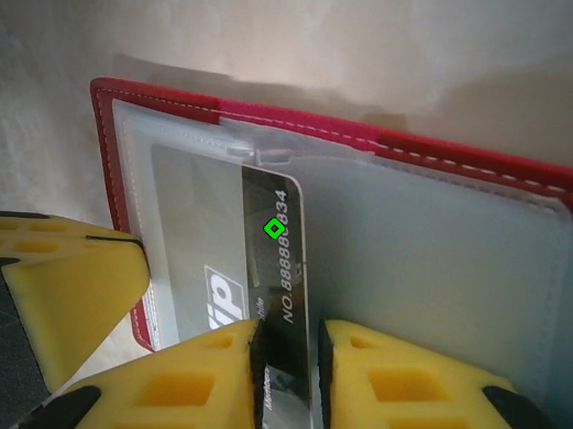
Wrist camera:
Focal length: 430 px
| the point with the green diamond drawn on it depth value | 9 centimeters. |
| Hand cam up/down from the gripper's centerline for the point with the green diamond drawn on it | Up. |
